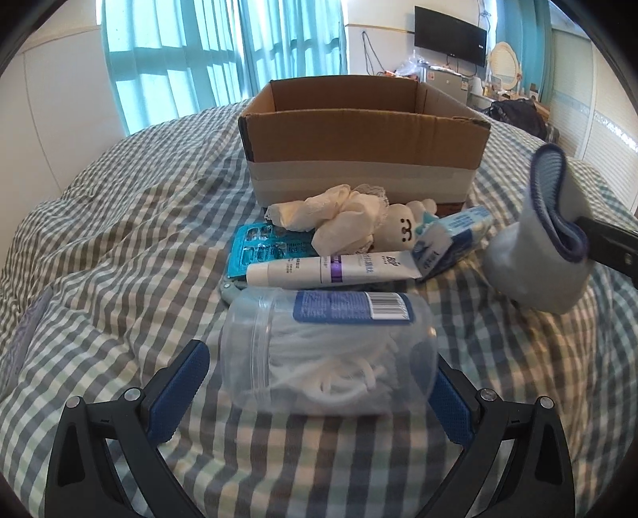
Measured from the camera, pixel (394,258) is sixteen centimetres away.
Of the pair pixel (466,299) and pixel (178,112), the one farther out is pixel (178,112).
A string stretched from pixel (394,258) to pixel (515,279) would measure eight centimetres.
